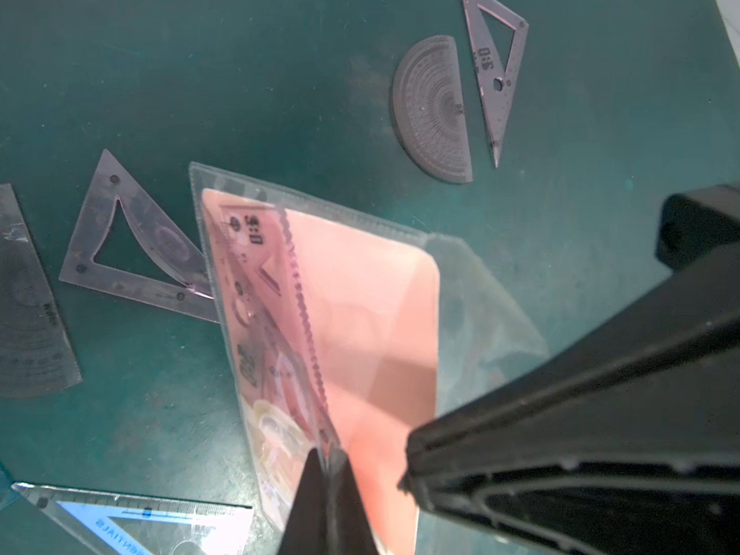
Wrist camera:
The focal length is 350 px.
1. Report the point-to-point distance between pixel [95, 285] and pixel [9, 411].
A) 32.1 cm
B) 18.9 cm
C) 6.6 cm
D) 11.2 cm
C) 6.6 cm
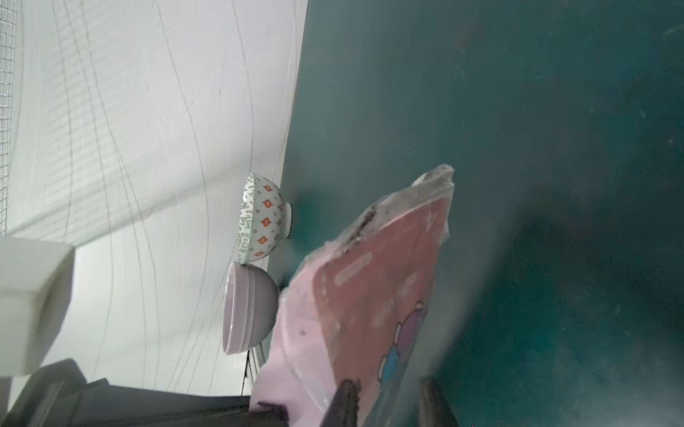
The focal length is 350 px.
2. Report the point-to-point distance between pixel [677, 151] and pixel [620, 41].
A) 4.3 cm
B) 7.2 cm
A) 4.3 cm
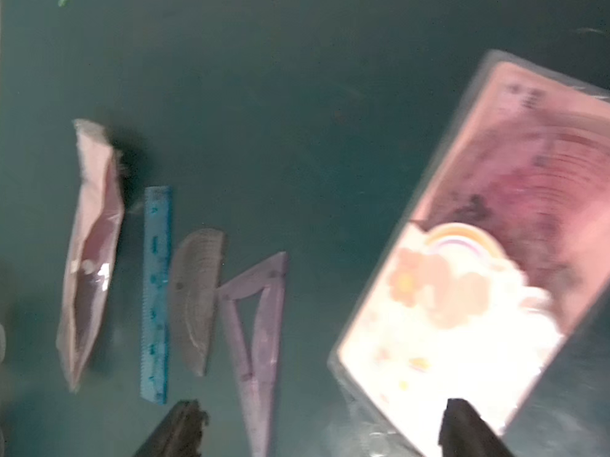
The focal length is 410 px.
3. Report the point-to-point distance between pixel [562, 206] and pixel [218, 282].
A) 21.5 cm
B) 69.4 cm
C) 38.7 cm
D) 124.6 cm
A) 21.5 cm
